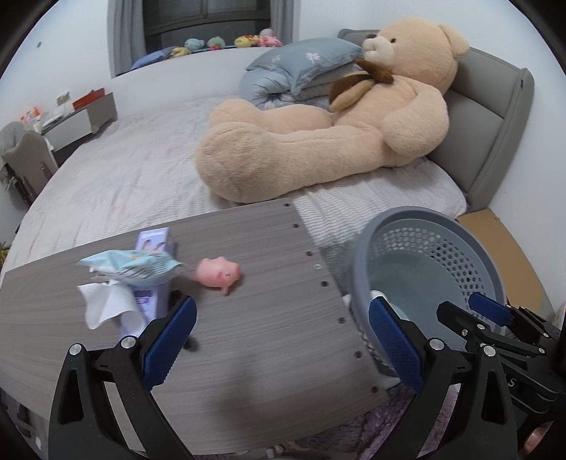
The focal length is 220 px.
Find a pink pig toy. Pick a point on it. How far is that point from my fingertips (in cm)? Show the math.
Where the fingertips would meet: at (283, 293), depth ≈ 13.1 cm
Pink pig toy: at (219, 272), depth ≈ 21.6 cm
Forward = object depth − fingertip depth = 21.6 − 13.1 = 8.5 cm
Right of the fingertips ≈ -6.6 cm
Down from the fingertips ≈ 0.2 cm
Straight-line distance = √(forward² + right² + down²) = √(8.5² + (-6.6)² + 0.2²) = 10.8 cm
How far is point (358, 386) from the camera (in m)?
0.17
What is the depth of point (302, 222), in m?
0.31
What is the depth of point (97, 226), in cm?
42.2
